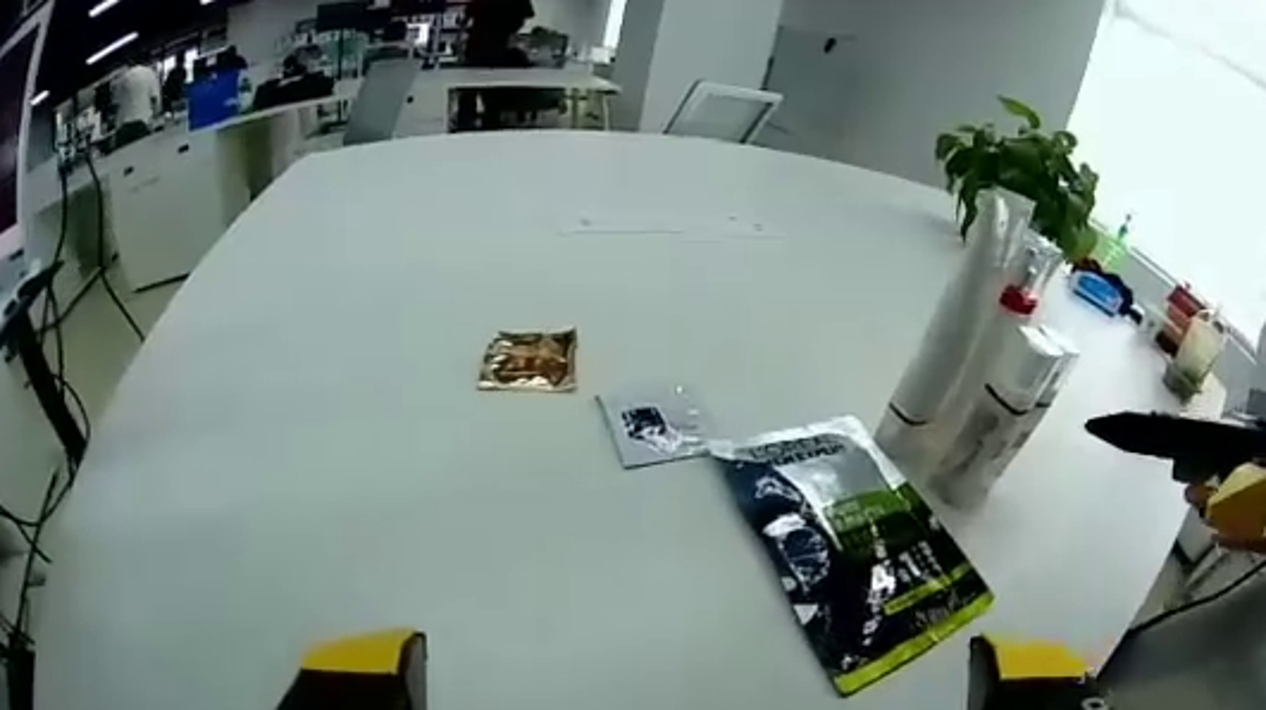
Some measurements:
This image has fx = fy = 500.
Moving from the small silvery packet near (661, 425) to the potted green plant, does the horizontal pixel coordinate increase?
yes
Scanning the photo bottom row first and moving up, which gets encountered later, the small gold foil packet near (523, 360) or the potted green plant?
the potted green plant
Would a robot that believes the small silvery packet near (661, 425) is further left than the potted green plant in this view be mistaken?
no
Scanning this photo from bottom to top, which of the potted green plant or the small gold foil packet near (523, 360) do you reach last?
the potted green plant
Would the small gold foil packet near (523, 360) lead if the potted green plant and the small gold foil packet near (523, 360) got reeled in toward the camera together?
yes
